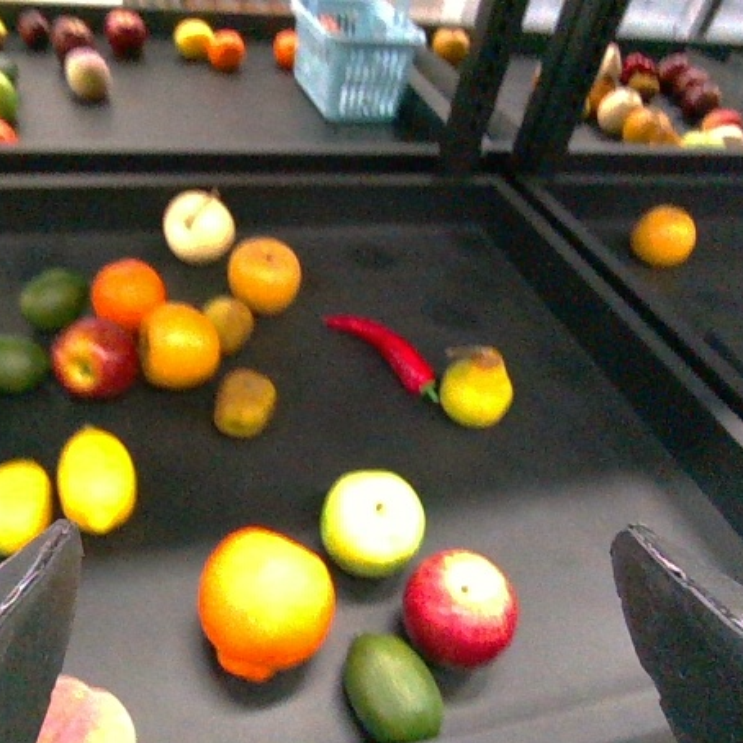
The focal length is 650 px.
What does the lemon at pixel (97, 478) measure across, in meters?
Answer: I'd estimate 0.064 meters.
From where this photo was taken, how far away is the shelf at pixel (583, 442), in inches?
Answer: It's about 27.2 inches away.
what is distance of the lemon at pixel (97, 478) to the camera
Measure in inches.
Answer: 20.5 inches, roughly.
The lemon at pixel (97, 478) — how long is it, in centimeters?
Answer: 9.2 centimeters or so.
